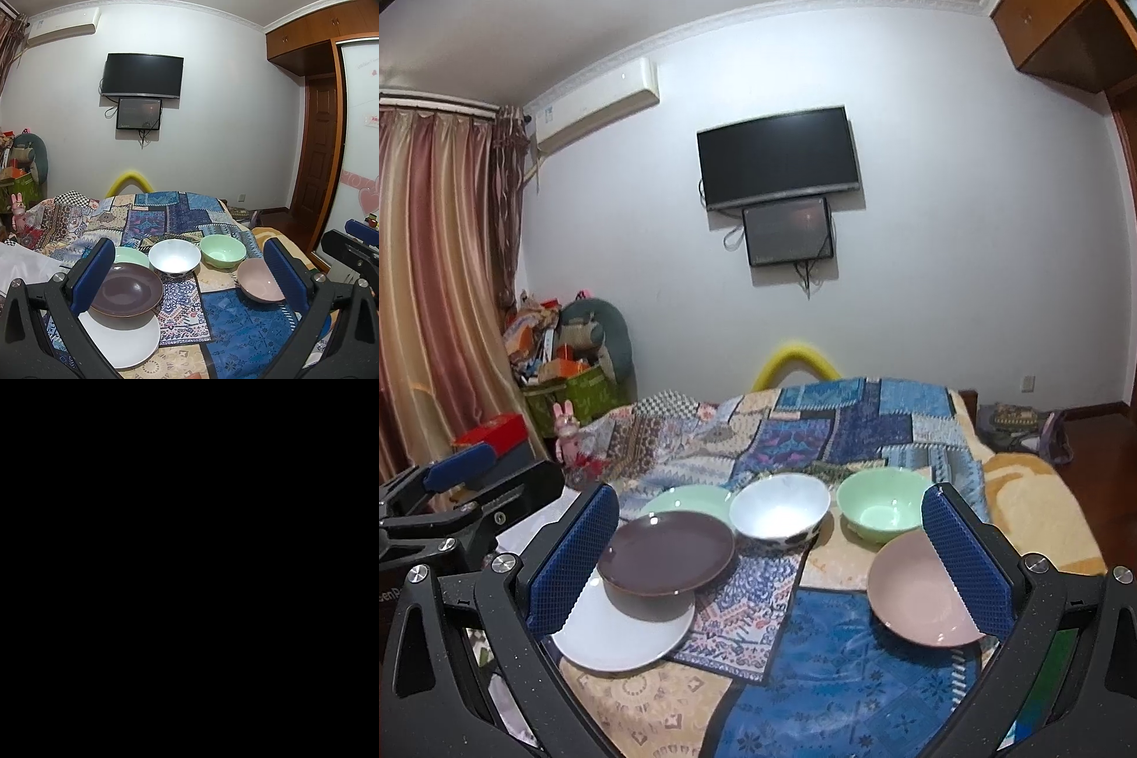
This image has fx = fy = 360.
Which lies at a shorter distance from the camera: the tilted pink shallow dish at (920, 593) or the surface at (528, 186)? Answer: The tilted pink shallow dish at (920, 593).
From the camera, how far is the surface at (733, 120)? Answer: 1.41 meters.
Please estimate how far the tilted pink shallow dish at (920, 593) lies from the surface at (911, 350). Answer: 1.42 meters.
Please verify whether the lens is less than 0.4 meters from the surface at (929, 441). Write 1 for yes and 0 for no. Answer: 0
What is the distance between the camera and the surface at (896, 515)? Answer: 0.45 meters.
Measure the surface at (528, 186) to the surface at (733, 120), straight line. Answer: 1.39 meters.
